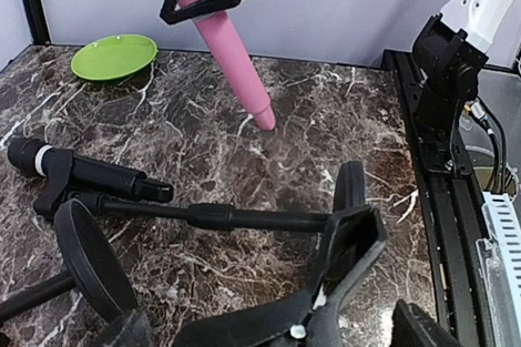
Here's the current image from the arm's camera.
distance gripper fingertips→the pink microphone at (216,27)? Approx. 30.2 cm.
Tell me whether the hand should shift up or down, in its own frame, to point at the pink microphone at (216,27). Up.
